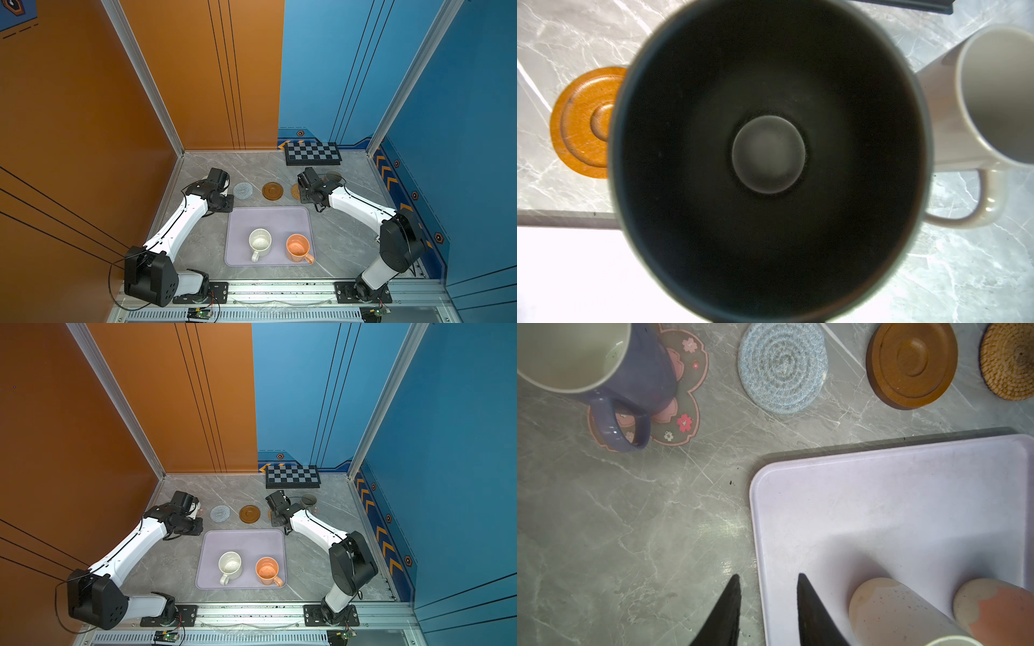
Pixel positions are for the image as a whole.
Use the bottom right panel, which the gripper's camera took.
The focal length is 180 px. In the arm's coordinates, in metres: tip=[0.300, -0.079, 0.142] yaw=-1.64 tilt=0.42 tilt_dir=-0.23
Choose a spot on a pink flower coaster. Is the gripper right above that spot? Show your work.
Pink flower coaster: at (684, 420)
Going straight down, the gripper lands at: (759, 520)
Offset right in the picture ≈ -0.086 m
Offset up in the picture ≈ 0.111 m
Picture right, in the arm's axes = (cos(yaw), sin(yaw)) = (cos(-1.64), sin(-1.64)) = (-0.069, -0.998)
Picture up, in the arm's axes = (-sin(yaw), cos(yaw)) = (0.998, -0.069)
Move = offset right * picture right + offset up * picture up = -0.086 * (-0.069, -0.998) + 0.111 * (0.998, -0.069) = (0.117, 0.078) m
Target = tip + move = (0.300, -0.079) + (0.117, 0.078) = (0.417, -0.001) m
Distance to move = sqrt(0.117^2 + 0.078^2) = 0.141 m
Lined up (within 0.02 m)? 0.141 >= 0.02, so no
